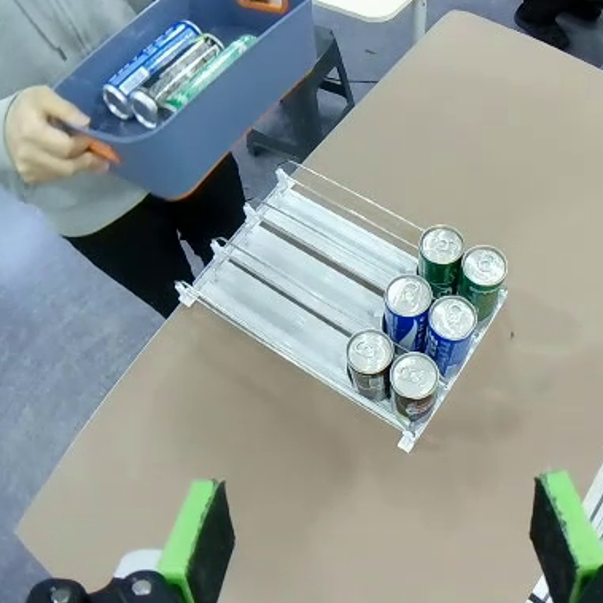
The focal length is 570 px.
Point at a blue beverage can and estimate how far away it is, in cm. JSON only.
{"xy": [409, 296], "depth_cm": 61.5}
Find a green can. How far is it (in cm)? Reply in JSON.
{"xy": [484, 264], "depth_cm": 62.9}
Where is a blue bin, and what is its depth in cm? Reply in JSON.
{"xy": [166, 159], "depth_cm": 56.3}
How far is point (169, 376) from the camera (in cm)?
73.0
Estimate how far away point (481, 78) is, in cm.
94.2
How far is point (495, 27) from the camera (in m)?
1.004
